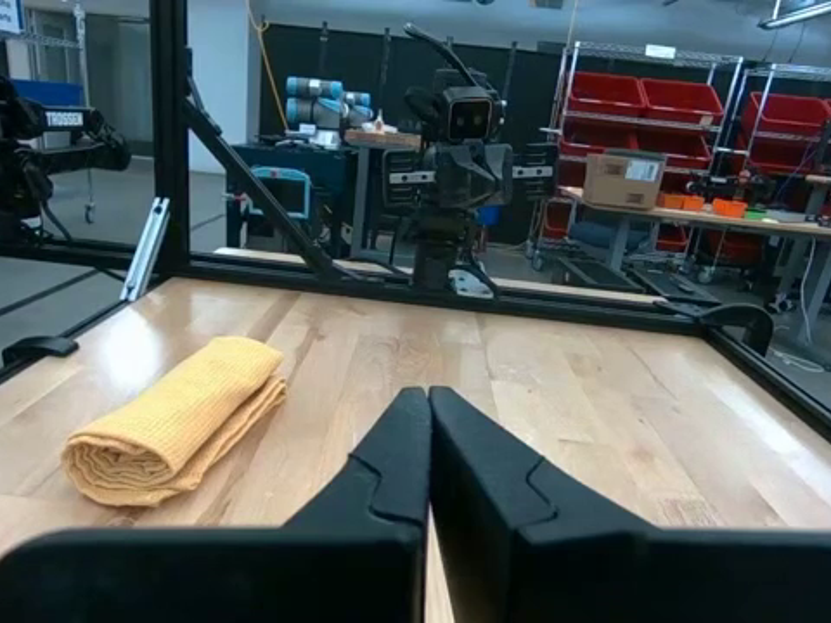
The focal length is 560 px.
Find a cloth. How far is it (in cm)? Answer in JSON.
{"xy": [141, 456], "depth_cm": 34.5}
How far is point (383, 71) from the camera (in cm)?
321.2
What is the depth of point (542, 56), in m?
3.50
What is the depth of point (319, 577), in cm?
3.5
